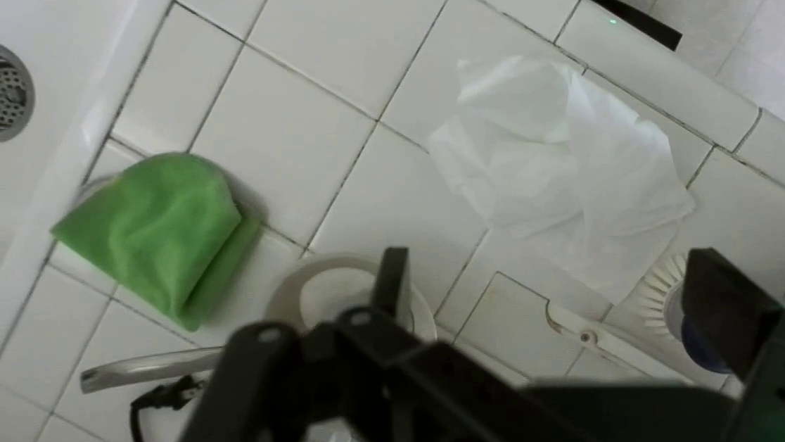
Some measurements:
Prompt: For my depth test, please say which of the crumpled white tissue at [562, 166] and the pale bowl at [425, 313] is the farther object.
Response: pale bowl

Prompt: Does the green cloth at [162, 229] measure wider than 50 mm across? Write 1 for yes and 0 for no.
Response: 1

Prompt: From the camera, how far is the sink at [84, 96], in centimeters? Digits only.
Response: 38.1

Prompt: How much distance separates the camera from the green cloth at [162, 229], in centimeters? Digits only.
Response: 37.2

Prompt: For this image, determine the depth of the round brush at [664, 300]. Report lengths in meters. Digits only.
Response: 0.386

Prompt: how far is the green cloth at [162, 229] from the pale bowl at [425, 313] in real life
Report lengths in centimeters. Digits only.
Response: 20.1

